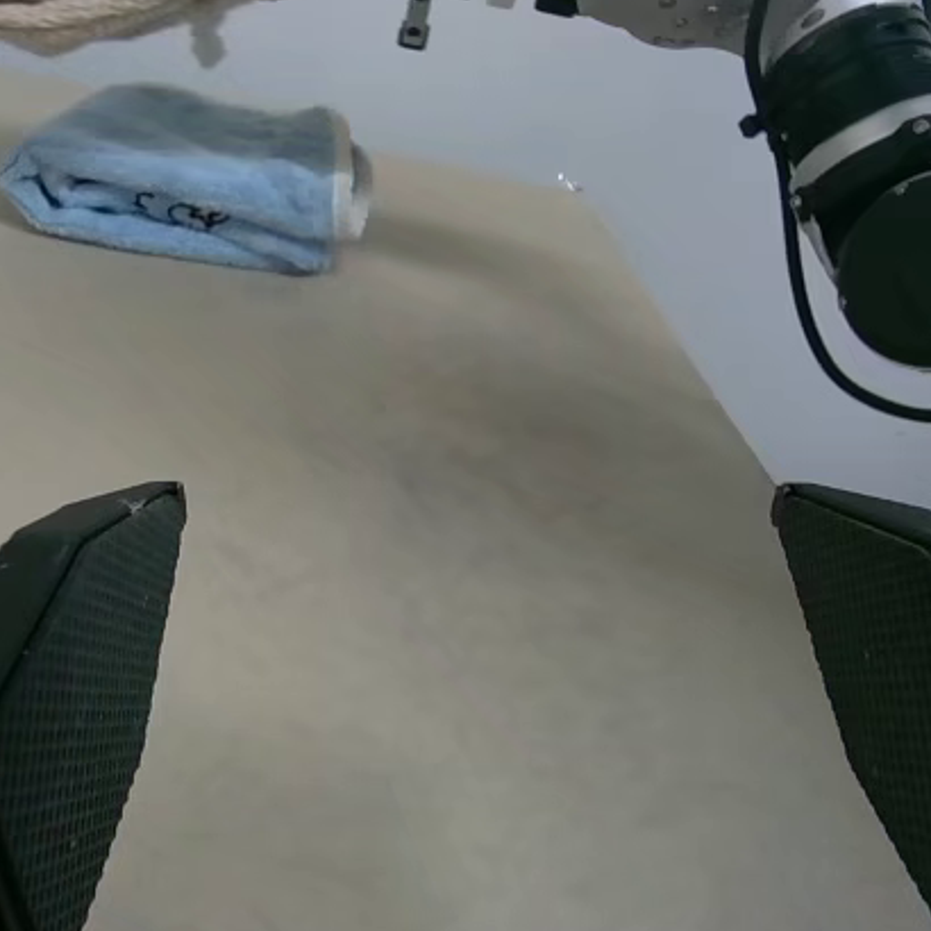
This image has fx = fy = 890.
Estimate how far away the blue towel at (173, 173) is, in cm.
40.7
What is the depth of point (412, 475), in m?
0.290
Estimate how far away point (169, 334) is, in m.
0.343
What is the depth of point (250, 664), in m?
0.201
